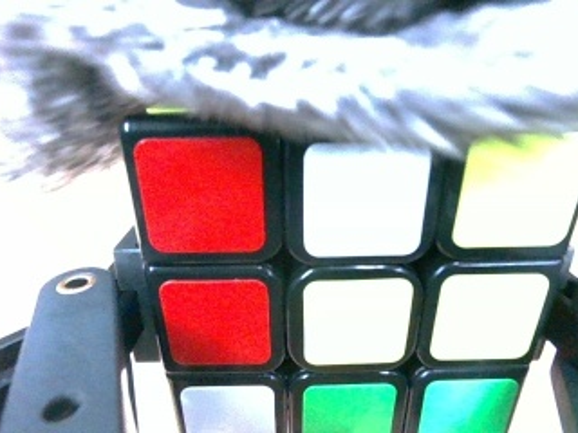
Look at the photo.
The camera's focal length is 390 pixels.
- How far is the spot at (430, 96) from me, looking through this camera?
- 60 mm
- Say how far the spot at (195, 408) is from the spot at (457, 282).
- 57 mm
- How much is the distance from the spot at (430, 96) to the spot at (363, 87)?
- 10 mm
